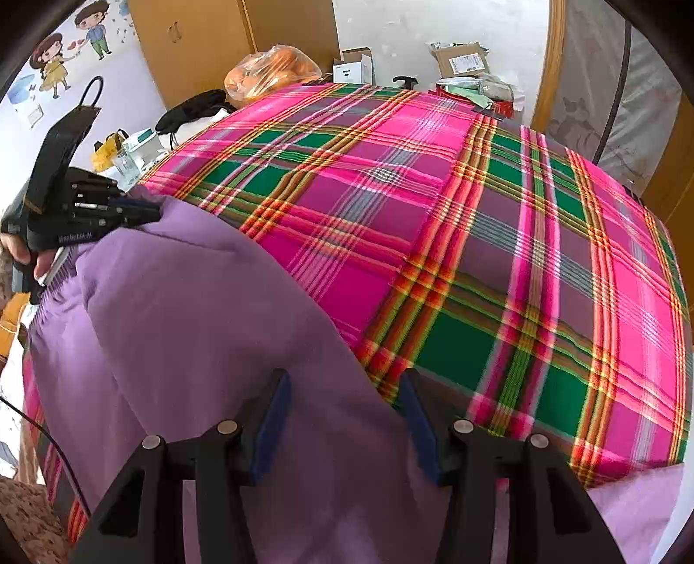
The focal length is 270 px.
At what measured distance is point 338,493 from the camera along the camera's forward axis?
9.1 cm

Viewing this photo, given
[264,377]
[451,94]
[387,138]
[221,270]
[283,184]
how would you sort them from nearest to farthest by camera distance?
[264,377]
[221,270]
[283,184]
[387,138]
[451,94]

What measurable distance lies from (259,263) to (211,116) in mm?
751

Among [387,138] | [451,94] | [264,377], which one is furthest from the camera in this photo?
[451,94]

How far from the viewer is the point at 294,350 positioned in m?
0.124

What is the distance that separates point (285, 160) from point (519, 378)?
10.46 inches

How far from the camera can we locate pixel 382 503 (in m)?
0.088

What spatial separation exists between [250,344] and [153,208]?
208mm

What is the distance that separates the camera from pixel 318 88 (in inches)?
16.23

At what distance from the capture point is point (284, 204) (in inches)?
8.17

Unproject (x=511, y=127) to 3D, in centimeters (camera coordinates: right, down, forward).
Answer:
(23.1, -22.5, 28.1)

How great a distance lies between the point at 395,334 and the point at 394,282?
3.3 cm

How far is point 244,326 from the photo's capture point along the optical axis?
126 mm

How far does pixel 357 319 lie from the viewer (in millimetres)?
147

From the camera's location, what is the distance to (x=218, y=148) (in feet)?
0.988

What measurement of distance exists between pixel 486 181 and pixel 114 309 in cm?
30.4

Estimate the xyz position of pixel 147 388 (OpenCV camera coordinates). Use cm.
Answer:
(-10.8, 5.5, 10.6)

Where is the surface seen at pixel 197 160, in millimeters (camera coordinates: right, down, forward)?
(-197, -166, 291)

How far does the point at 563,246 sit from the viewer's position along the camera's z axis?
0.533 feet

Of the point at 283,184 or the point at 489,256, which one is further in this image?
the point at 283,184

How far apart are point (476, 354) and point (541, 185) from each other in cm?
20.3

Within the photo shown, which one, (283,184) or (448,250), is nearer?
(448,250)

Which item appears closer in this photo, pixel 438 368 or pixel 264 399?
pixel 264 399
